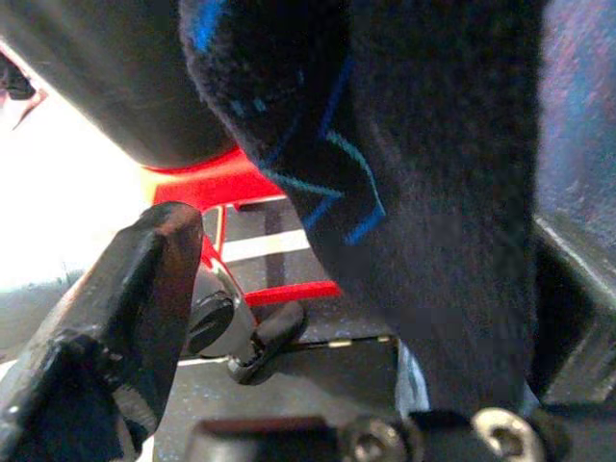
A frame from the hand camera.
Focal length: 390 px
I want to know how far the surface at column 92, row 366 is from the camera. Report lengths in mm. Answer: I'd say 56 millimetres.
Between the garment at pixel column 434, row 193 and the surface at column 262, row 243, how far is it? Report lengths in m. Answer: About 0.934 metres, straight-line.
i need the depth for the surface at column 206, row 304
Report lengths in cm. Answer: 43.0 centimetres, roughly.
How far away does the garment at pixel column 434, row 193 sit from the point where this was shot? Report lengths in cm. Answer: The depth is 5.9 centimetres.
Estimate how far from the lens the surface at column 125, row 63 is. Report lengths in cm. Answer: 30.7 centimetres from the camera.
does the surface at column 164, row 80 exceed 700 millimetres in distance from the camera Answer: no
